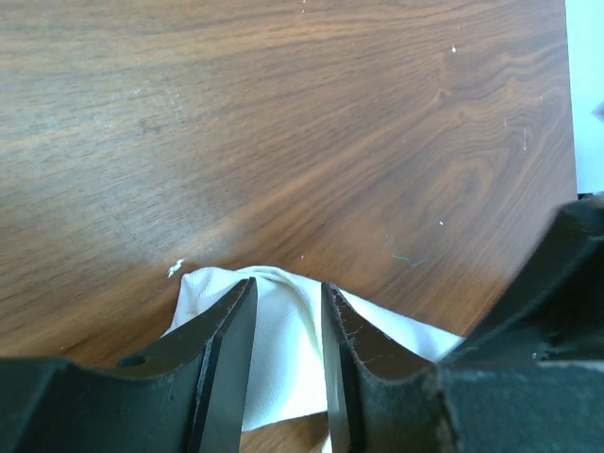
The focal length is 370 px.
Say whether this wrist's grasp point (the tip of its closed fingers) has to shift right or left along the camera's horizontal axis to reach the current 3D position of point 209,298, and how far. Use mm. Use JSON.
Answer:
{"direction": "left", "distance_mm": 31}

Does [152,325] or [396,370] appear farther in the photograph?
[152,325]

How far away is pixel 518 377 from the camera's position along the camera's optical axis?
32mm

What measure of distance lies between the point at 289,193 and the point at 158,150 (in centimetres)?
6.6

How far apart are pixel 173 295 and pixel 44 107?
3.06 inches

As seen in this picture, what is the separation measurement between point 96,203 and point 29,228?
0.021 metres

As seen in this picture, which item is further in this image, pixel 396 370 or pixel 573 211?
pixel 573 211

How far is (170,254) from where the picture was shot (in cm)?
14.4

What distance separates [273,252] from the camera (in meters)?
0.178

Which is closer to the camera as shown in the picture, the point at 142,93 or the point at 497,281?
the point at 142,93

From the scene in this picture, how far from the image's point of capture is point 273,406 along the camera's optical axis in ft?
0.508

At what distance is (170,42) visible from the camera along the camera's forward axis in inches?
5.55

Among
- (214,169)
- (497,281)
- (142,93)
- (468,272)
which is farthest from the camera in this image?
(497,281)

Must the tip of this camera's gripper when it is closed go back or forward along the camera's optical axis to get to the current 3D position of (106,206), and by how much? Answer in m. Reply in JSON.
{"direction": "back", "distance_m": 0.020}

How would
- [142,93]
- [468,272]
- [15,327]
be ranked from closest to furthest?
[15,327] → [142,93] → [468,272]

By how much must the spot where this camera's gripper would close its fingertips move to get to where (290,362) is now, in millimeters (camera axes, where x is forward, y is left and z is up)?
(12, 0, -34)

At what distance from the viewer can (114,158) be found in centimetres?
12.9

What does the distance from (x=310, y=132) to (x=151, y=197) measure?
90 mm

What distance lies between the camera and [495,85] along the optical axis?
0.354 m

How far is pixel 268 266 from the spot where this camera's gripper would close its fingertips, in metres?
0.025

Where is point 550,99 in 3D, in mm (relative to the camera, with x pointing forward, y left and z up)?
(478, -319, 171)

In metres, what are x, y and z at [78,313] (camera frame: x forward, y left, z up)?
(0.123, 0.077, -0.028)

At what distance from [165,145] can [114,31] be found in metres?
0.042

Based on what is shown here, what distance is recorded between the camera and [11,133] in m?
0.110

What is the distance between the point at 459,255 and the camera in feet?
1.023

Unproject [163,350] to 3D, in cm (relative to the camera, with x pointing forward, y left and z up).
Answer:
(7.9, 3.1, -2.6)

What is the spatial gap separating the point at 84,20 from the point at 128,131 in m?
0.037
